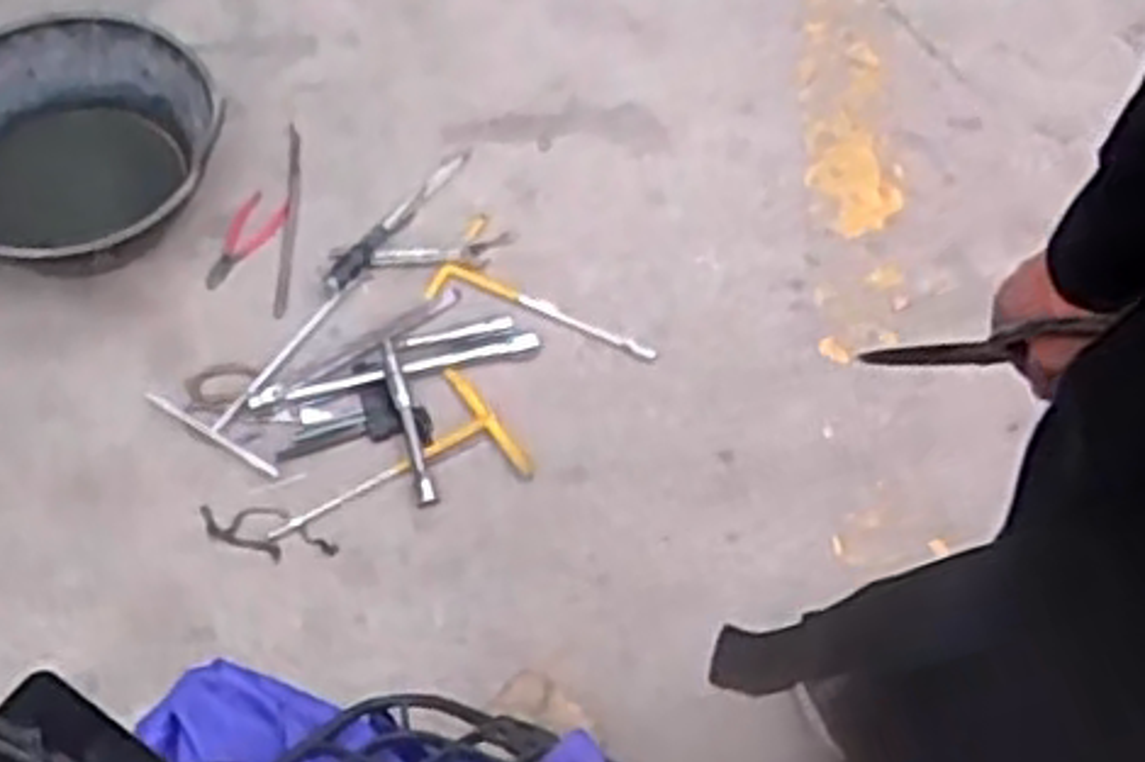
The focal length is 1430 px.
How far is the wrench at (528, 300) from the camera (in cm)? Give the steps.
Edge pixels: (473, 218), (651, 361)
True size parallel to the image plane ≈ 27.1 cm
Size in the image = sqrt((651 - 473)^2 + (361 - 218)^2) = 228 px
Depth = focal length * true size / size in the image = 1430 * 27.1 / 228 = 170.0 cm
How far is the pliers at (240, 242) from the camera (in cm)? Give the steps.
Edge pixels: (286, 203), (205, 284)
True size parallel to the image plane ≈ 13.9 cm
Size in the image = sqrt((286 - 205)^2 + (284 - 203)^2) = 115 px
Depth = focal length * true size / size in the image = 1430 * 13.9 / 115 = 172.8 cm
